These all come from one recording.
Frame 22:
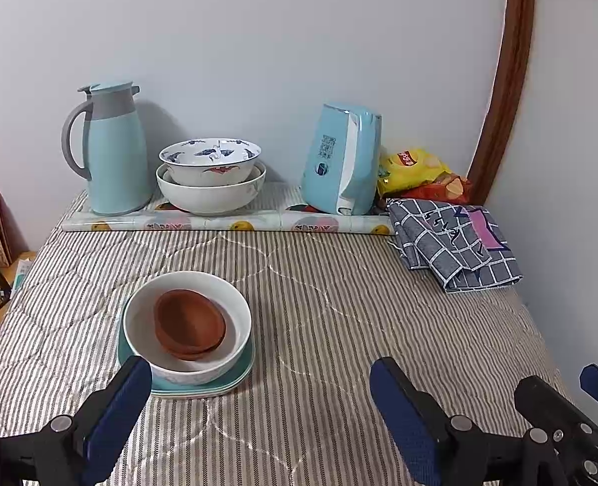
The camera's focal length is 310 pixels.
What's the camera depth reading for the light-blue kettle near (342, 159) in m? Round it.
It's 0.52 m away.
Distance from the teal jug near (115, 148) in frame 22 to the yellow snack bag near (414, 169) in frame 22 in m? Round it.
Approximately 0.58 m.
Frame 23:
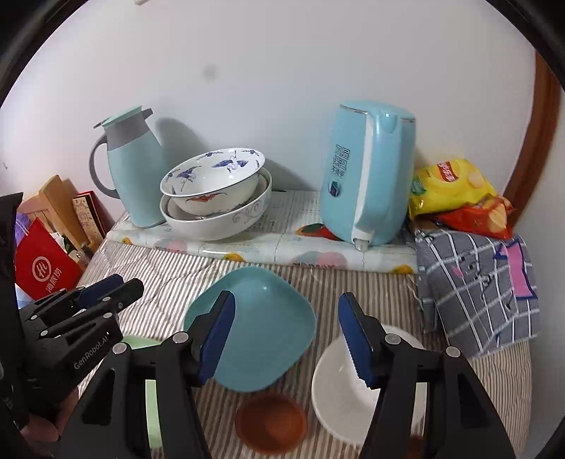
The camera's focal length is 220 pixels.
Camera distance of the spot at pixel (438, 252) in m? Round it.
About 0.23 m from the camera.
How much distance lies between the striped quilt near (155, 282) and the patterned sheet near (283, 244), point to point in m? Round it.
It comes to 0.22 m.
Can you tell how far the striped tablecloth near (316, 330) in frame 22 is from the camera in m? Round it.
Roughly 0.37 m.
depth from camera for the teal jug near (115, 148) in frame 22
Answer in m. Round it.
That's 0.43 m.
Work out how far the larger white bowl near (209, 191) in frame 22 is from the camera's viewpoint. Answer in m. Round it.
Looks like 0.45 m.
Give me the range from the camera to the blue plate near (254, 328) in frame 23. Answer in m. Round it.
About 0.25 m from the camera.
